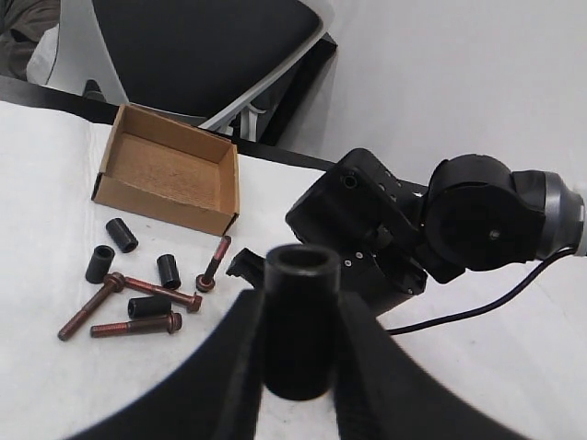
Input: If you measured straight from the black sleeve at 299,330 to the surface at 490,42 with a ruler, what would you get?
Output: About 1.041 m, straight-line.
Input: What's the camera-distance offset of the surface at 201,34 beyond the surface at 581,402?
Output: 0.137 m more distance.
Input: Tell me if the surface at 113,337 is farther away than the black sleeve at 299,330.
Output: Yes
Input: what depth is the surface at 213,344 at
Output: 0.088 m or so.
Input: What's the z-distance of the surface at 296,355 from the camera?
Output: Maybe 0.109 m.
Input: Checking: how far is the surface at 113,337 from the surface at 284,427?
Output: Just about 0.163 m.
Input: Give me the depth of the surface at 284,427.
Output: Somewhere near 0.399 m.
